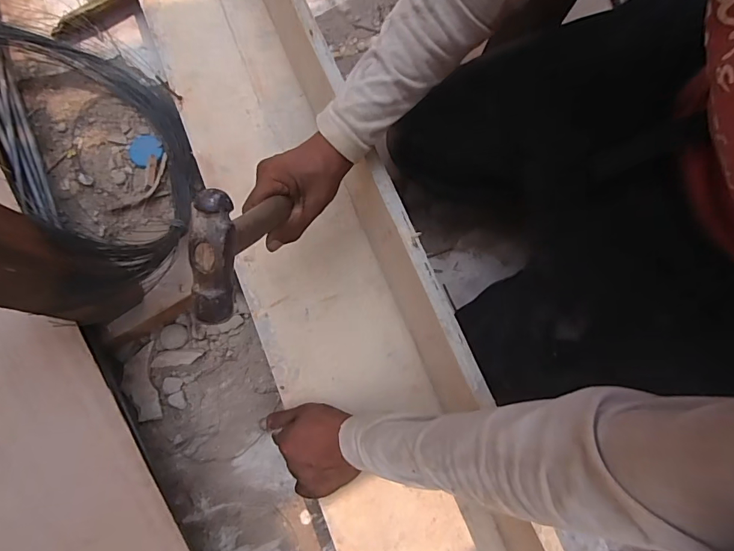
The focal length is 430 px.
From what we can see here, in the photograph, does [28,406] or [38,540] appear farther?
[28,406]

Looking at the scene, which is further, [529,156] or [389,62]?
[529,156]

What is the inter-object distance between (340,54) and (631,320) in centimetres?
57.6

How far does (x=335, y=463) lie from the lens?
0.480 meters

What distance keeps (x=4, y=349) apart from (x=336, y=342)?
0.363m

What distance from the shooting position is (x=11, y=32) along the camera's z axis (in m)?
0.564

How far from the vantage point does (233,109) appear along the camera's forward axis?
603mm

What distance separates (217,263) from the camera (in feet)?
0.792

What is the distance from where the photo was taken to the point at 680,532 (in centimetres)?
25.9

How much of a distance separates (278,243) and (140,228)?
33.2 cm

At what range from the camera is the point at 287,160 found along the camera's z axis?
412mm

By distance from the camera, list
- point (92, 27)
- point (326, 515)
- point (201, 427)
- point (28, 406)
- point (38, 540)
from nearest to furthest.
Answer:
point (38, 540) < point (28, 406) < point (326, 515) < point (201, 427) < point (92, 27)

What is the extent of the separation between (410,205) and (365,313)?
193mm

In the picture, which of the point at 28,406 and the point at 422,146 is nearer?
the point at 28,406

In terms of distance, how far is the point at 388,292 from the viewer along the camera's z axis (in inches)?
22.22

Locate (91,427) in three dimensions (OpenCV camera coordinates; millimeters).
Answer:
(-290, 160, 425)

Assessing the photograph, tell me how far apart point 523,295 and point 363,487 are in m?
0.291

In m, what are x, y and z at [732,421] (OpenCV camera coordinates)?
(0.191, 0.077, 0.251)

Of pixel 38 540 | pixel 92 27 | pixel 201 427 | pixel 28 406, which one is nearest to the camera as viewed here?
pixel 38 540

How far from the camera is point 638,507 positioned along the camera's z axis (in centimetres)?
27.5

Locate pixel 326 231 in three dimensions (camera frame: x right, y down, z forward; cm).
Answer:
(-5.7, -5.9, 57.9)

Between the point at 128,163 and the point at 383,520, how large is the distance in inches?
24.52

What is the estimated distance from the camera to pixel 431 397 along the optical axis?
1.765ft
